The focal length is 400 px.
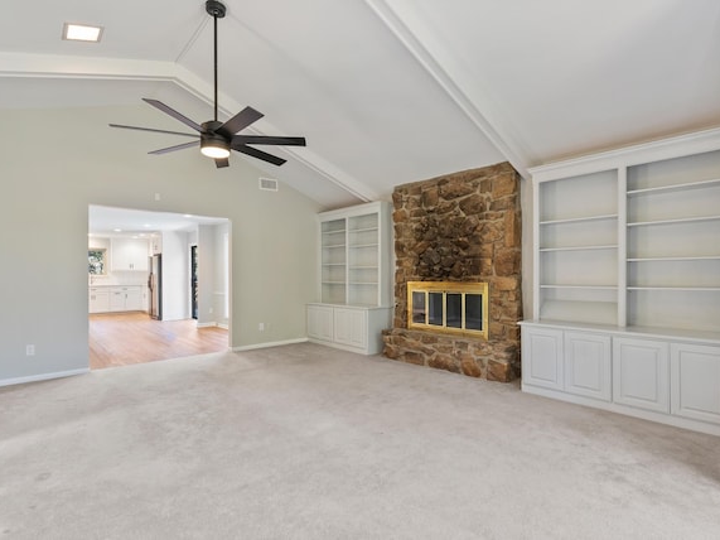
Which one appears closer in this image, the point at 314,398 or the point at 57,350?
the point at 314,398

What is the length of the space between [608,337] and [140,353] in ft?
21.6

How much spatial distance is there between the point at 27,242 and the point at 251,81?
342 centimetres

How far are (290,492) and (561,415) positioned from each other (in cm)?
266

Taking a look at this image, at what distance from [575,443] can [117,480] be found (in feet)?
10.9

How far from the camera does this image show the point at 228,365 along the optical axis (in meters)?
5.73

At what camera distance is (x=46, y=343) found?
16.3ft

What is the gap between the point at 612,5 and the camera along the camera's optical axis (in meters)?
2.97

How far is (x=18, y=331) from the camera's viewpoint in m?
4.77

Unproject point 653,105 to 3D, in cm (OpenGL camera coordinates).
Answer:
(269, 151, -374)

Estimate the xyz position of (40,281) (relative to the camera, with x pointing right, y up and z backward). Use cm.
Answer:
(-404, -15, -494)

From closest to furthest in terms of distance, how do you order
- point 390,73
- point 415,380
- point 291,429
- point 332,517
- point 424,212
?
point 332,517 → point 291,429 → point 390,73 → point 415,380 → point 424,212

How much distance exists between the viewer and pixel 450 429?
3.42 m

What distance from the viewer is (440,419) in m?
3.65

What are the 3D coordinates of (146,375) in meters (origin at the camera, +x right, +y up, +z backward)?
(-2.82, -1.39, -5.20)

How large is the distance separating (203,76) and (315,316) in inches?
169

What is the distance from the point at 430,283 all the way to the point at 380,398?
2.21 metres

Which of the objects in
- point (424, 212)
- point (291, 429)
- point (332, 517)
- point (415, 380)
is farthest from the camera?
point (424, 212)

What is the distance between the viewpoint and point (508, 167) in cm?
504

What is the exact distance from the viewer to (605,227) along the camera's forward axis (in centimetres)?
447

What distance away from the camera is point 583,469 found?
2.74 meters

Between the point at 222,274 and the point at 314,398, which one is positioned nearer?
the point at 314,398

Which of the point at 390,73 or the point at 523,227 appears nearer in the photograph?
the point at 390,73
